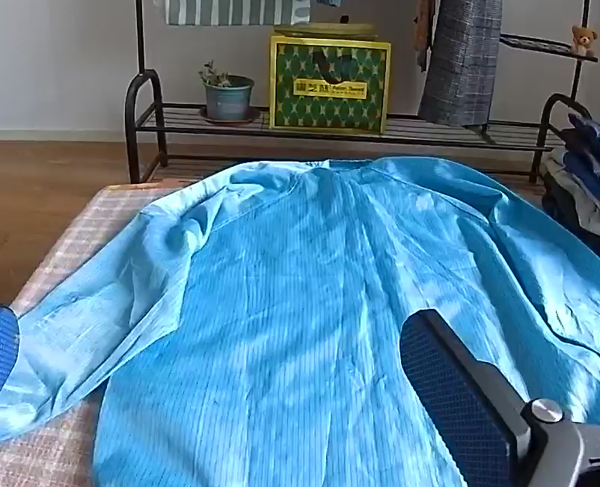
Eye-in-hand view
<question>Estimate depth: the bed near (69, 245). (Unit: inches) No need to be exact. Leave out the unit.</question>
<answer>27</answer>
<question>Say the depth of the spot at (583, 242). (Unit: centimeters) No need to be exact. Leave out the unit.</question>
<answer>67</answer>
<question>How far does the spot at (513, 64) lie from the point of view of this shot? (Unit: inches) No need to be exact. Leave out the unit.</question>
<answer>60</answer>
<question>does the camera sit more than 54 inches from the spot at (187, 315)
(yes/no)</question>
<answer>No.</answer>
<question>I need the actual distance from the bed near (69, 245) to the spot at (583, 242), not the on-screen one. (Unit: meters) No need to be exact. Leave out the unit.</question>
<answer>0.85</answer>
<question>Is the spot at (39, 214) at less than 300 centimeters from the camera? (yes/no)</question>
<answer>Yes.</answer>
